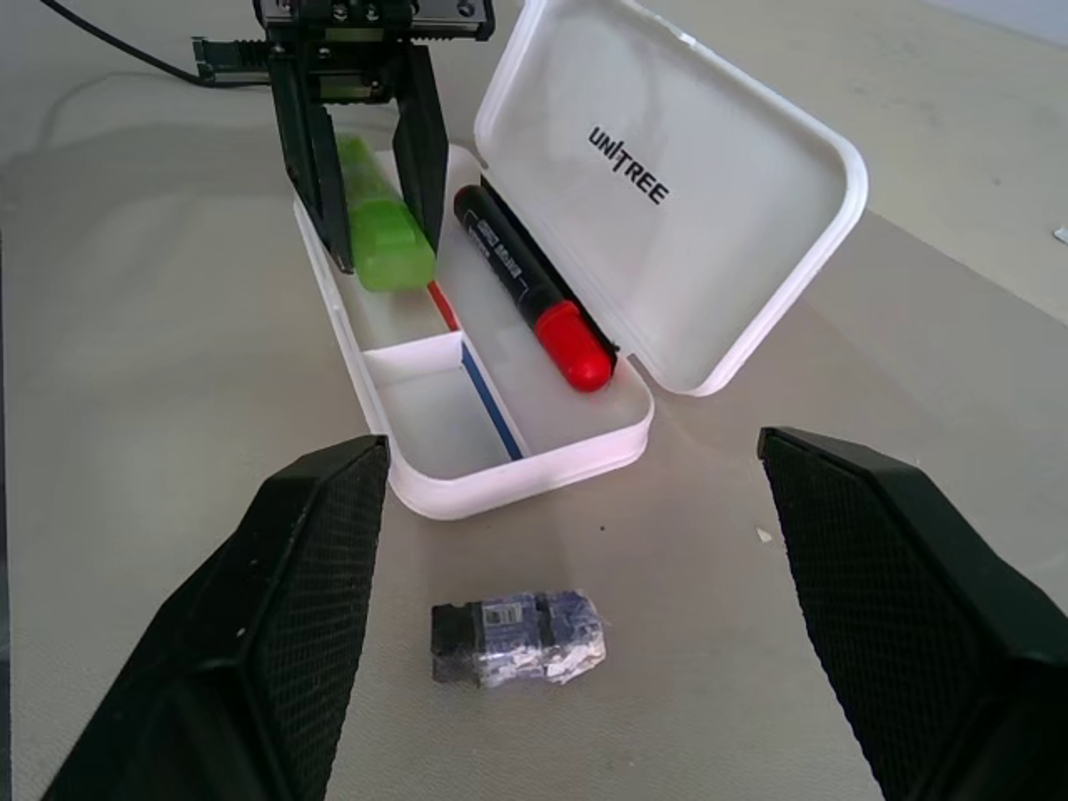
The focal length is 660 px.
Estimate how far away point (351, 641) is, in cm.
8.2
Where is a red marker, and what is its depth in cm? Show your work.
Pixel: (519, 284)
Edge pixels: (515, 300), (548, 277)
Span in the image = √((548 - 515)² + (300 - 277)²) = 40 px
Real span ≈ 1.5 cm
Depth = focal length × real span / span in the image = 660 × 1.5 / 40 = 24.8 cm
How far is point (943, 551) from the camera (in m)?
0.064
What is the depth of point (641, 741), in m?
0.161
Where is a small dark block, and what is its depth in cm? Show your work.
Pixel: (509, 638)
Edge pixels: (430, 646), (603, 633)
Span in the image = √((603 - 430)² + (646 - 633)²) = 173 px
Real span ≈ 4.2 cm
Depth = focal length × real span / span in the image = 660 × 4.2 / 173 = 16.0 cm
